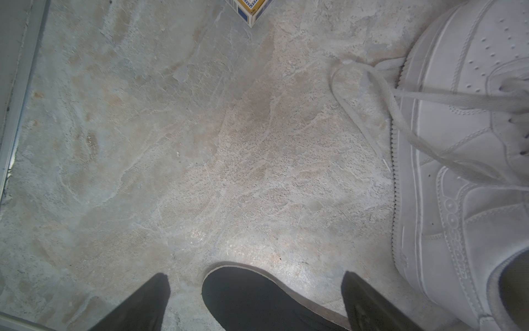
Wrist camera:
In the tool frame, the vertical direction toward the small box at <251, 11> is up.
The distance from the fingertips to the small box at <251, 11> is 0.21 meters.
